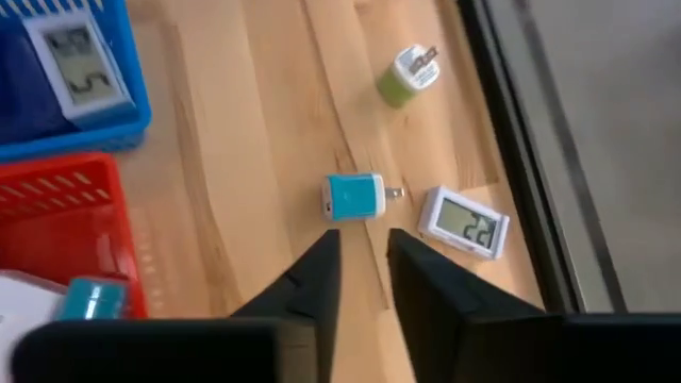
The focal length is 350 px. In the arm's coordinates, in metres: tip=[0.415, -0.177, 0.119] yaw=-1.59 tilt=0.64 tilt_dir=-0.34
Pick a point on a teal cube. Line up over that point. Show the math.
Teal cube: pixel (354, 196)
Spot straight below the gripper: (309, 261)
Error right in the picture ≈ 0.023 m
Error up in the picture ≈ 0.039 m
Picture right, in the arm's axes = (cos(yaw), sin(yaw)) = (cos(-1.59), sin(-1.59)) = (-0.019, -1.000)
Picture up, in the arm's axes = (-sin(yaw), cos(yaw)) = (1.000, -0.019)
Move = error right · picture right + error up · picture up = 0.023 · (-0.019, -1.000) + 0.039 · (1.000, -0.019) = (0.039, -0.024) m
New position = tip + move = (0.415, -0.177) + (0.039, -0.024) = (0.454, -0.201) m
Length of the move = √(0.039² + (-0.024)²) = 0.046 m
Lined up before moving (within 0.02 m)? 0.046 ≥ 0.02, so no
